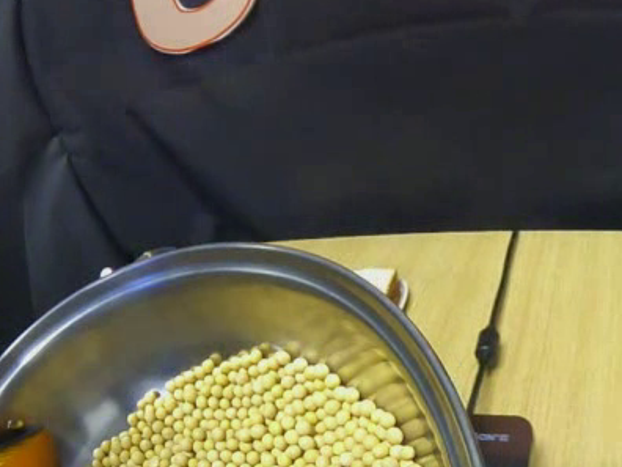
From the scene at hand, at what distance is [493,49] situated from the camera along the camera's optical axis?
579 millimetres

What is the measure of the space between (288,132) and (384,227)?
200 millimetres

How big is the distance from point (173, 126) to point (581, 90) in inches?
20.18

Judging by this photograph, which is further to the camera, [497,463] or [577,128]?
[577,128]

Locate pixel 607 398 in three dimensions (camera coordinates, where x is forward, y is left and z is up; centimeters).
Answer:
(32.4, -22.1, -13.7)

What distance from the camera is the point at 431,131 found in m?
0.64

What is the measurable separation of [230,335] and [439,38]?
1.630ft

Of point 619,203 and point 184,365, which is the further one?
point 619,203

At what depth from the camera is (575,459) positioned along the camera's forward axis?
284 millimetres

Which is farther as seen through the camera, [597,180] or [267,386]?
[597,180]

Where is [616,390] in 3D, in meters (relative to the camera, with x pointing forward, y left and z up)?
(0.328, -0.232, -0.131)

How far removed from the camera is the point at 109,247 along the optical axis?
2.485ft

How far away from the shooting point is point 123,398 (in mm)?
266

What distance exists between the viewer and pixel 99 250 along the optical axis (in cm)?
76.0

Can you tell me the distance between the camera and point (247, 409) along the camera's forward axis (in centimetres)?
22.5

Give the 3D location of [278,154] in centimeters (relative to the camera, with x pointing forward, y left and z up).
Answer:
(68.1, 4.7, 11.7)

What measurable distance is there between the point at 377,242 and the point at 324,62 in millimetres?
286

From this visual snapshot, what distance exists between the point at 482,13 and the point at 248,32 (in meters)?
0.28

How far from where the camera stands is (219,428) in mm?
223

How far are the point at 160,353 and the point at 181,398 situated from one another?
0.03m

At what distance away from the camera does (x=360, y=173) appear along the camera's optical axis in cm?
68.2
